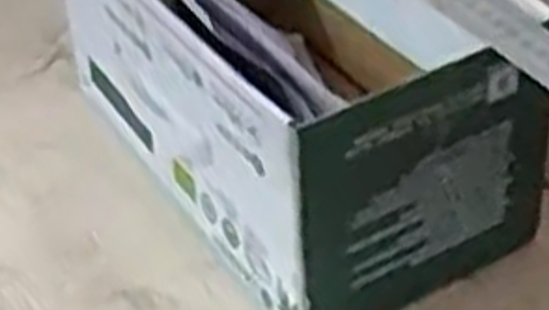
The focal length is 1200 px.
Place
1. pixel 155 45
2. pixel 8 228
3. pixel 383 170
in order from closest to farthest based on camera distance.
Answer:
1. pixel 383 170
2. pixel 155 45
3. pixel 8 228

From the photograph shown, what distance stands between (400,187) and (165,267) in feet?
0.505

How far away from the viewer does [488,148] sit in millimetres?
578

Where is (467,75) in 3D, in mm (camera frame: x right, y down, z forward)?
(85, -35, 541)

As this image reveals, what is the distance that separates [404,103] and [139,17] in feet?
0.550

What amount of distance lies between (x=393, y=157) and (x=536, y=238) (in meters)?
0.132

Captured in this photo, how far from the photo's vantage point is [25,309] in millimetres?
627

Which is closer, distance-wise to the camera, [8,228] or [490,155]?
[490,155]

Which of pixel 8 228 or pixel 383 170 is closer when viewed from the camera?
pixel 383 170

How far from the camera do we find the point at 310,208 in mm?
537

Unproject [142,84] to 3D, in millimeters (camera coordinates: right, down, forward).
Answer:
(-73, -39, 662)

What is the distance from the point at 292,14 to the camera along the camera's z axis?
78.9cm

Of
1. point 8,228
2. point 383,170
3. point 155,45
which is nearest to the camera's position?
point 383,170

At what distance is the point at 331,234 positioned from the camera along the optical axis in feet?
1.816

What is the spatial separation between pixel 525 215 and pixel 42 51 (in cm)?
35.8

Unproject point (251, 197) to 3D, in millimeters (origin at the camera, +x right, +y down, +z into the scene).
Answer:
(-11, 20, 588)

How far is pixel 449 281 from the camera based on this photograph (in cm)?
62.0

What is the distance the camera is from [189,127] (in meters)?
0.621

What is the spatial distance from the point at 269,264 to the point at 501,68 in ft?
0.477

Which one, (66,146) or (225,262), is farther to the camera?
(66,146)

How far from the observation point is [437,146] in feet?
1.828

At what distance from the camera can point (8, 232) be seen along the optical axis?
2.237ft

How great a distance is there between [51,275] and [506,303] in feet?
0.783
